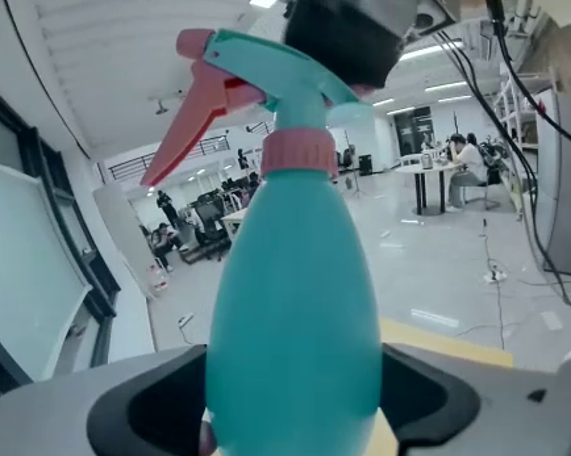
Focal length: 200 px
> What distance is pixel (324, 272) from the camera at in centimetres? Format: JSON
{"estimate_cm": 7.2}
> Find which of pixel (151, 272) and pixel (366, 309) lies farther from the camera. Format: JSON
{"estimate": "pixel (151, 272)"}
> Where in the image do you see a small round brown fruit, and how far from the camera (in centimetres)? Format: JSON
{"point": null, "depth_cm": null}
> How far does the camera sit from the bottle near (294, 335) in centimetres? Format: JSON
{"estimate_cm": 6.4}
